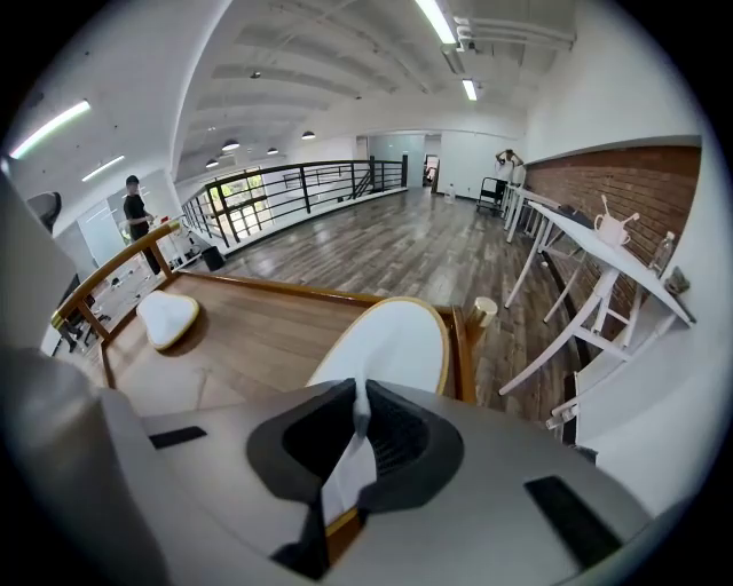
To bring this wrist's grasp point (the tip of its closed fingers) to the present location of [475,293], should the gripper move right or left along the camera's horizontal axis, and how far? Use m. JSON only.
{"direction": "right", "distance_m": 0.915}

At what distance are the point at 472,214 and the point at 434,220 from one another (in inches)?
50.48

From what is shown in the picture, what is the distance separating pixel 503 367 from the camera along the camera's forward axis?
760 millimetres

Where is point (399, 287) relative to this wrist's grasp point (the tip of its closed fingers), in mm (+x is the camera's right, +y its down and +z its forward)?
(296, -126, 1221)

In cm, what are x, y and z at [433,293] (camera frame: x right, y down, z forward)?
(54.5, -2.8, 126.1)

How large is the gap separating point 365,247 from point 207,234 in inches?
136.01

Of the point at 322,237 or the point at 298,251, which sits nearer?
the point at 298,251

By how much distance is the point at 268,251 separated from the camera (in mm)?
2034

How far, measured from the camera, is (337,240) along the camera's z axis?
2.11 meters

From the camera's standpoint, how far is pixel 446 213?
3.11 m

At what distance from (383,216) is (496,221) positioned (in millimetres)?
2386

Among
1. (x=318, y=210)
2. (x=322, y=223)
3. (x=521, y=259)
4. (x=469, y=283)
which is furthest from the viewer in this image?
(x=318, y=210)

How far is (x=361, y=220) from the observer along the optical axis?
9.048 ft

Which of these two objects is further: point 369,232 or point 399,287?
point 369,232

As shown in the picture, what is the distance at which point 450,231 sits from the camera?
228.3 cm

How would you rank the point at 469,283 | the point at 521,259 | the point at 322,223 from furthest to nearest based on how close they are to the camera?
1. the point at 322,223
2. the point at 521,259
3. the point at 469,283

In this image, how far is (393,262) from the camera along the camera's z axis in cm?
163.3

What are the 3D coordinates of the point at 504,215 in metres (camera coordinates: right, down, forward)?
(3.285, -1.884, 3.098)

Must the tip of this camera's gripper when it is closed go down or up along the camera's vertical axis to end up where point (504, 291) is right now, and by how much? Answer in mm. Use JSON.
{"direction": "up", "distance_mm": 105}

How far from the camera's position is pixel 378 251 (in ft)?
6.02

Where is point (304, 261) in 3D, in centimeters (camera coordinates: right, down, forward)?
(-60.9, -37.6, 174.4)

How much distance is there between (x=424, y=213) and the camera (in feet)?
10.00

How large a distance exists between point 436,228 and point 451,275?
1.30 metres

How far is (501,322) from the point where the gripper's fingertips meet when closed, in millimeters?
1322

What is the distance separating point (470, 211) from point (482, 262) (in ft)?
8.89

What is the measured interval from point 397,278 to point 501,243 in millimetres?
1882

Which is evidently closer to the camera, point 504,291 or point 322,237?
point 504,291
